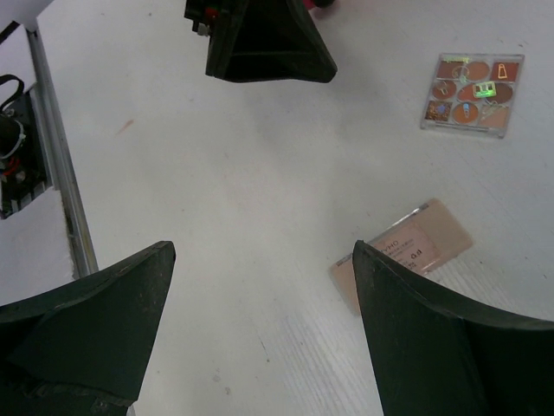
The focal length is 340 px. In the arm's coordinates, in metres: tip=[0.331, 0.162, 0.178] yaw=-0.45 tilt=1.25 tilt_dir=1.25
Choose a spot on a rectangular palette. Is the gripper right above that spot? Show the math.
Rectangular palette: pixel (407, 251)
Where the gripper would land: (339, 291)
Error right in the image: about 0.058 m
Error up in the image: about 0.026 m
Image right, in the arm's axes = (cos(yaw), sin(yaw)) = (cos(-0.45), sin(-0.45)) = (0.900, -0.435)
Image up, in the arm's axes = (-sin(yaw), cos(yaw)) = (0.435, 0.900)
Move = error right * image right + error up * image up = 0.058 * (0.900, -0.435) + 0.026 * (0.435, 0.900) = (0.064, -0.002) m
New position = tip + move = (0.331, 0.162) + (0.064, -0.002) = (0.395, 0.160) m
Distance to move = sqrt(0.064^2 + (-0.002)^2) = 0.064 m
Lined up (within 0.02 m)? 0.064 >= 0.02, so no
